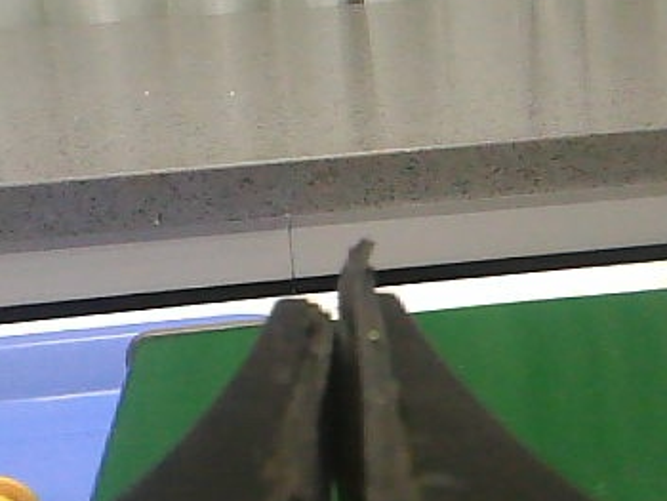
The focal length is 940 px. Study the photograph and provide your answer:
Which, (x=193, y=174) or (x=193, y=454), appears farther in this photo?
(x=193, y=174)

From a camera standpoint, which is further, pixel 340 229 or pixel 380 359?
pixel 340 229

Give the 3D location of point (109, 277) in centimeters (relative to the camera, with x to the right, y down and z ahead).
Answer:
(-14.5, 1.7, 61.4)

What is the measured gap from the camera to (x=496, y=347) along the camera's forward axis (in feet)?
1.35

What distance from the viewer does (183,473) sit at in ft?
0.25

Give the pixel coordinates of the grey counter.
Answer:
(296, 107)

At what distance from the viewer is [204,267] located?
2.021ft

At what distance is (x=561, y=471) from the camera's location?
0.34 meters

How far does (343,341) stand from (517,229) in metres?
0.53

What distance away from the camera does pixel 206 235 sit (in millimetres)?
605

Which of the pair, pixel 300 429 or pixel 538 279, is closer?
pixel 300 429

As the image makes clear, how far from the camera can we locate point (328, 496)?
0.10m

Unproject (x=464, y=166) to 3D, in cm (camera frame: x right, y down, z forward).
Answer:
(8.3, -5.3, 59.7)

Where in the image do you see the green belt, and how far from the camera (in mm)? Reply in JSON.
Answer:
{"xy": [641, 372], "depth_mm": 388}

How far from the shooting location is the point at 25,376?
522 millimetres

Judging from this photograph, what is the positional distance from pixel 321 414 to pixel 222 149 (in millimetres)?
535

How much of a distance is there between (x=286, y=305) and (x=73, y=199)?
50.0cm

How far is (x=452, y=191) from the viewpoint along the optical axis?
0.60 m

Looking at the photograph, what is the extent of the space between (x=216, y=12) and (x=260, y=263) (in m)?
0.56
